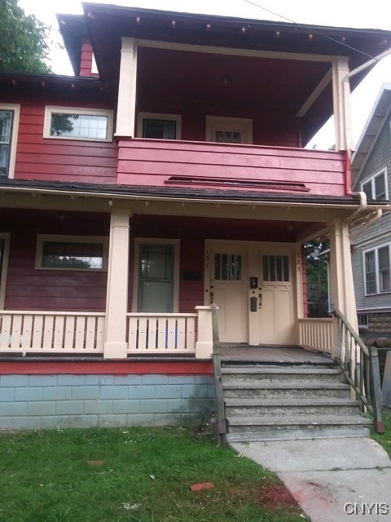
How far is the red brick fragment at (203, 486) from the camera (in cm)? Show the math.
Endpoints: (190, 488), (214, 484)
Physical size ≈ 21.2 cm
Apparent size = √((214 - 190)² + (488 - 484)²) = 24 px
Focal length ≈ 390 px
Depth = focal length · physical size / apparent size = 390 · 21.2 / 24 = 344.5 cm
